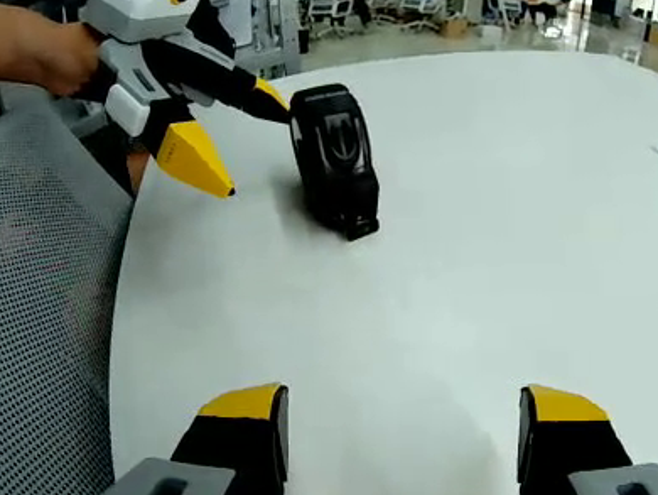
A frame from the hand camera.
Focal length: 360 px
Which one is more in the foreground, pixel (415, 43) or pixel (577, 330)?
pixel (577, 330)
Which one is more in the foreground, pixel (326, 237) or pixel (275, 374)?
pixel (275, 374)
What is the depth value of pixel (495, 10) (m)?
roughly 3.60 meters
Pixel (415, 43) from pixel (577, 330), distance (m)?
roughly 4.02 meters
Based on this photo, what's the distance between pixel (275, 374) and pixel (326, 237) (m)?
roughly 0.10 meters
